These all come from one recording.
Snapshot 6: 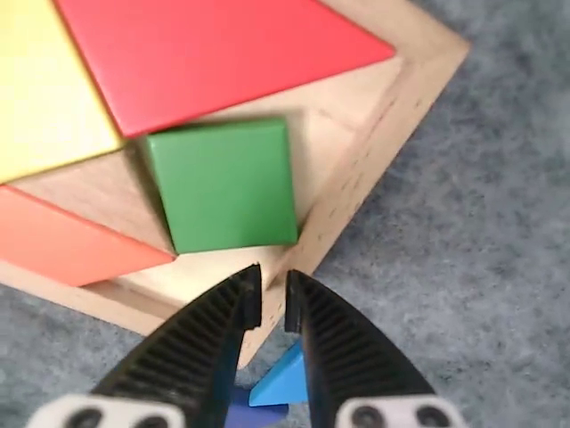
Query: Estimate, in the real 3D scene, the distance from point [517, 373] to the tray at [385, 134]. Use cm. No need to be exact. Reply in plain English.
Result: Measured in 3D, the distance from point [517, 373] to the tray at [385, 134] is 11cm.
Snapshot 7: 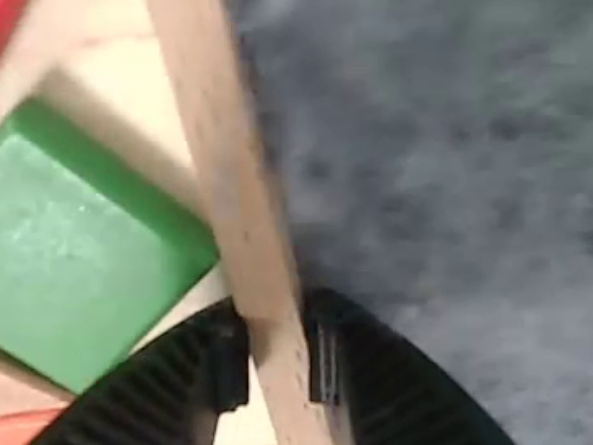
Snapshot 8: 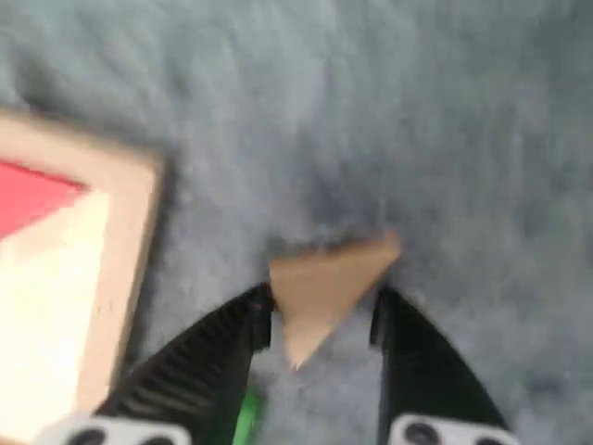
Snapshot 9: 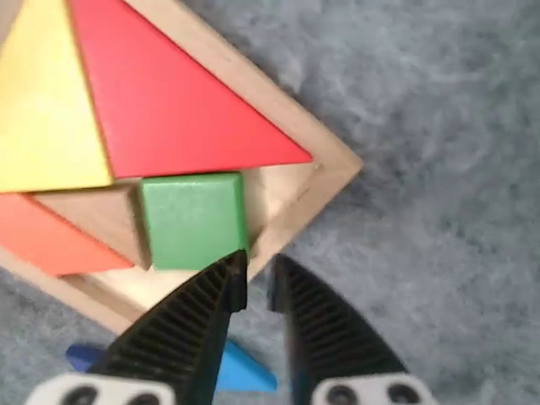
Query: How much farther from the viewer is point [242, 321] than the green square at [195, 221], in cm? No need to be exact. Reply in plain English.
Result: Measured from the camera, point [242, 321] sits behind the green square at [195, 221] by 3cm.
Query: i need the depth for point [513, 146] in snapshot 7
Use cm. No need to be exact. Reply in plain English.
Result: Measured from the camera, point [513, 146] in snapshot 7 is 10cm away.
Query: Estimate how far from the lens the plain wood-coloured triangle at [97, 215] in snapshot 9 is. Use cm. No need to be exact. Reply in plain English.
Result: The picture puts the plain wood-coloured triangle at [97, 215] in snapshot 9 at a depth of 14cm.
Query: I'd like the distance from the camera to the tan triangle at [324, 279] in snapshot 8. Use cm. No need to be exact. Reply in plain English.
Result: The tan triangle at [324, 279] in snapshot 8 is at a depth of 11cm.
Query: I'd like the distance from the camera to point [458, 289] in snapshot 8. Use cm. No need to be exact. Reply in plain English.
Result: By my estimate, point [458, 289] in snapshot 8 is 12cm from the camera.
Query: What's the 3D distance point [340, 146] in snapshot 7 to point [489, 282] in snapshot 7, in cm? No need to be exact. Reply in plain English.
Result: Going straight from point [340, 146] in snapshot 7 to point [489, 282] in snapshot 7 covers 3cm.
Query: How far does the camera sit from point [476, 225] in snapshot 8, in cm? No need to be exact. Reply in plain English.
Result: The z-distance from the camera to point [476, 225] in snapshot 8 is 11cm.
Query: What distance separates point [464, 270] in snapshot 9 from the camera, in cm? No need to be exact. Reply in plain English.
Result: The distance between the lens and point [464, 270] in snapshot 9 is 16cm.
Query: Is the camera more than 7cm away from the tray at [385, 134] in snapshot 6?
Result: Yes
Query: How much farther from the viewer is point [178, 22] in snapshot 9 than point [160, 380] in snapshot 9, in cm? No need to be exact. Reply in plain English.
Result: Relative to point [160, 380] in snapshot 9, point [178, 22] in snapshot 9 is further back by 4cm.
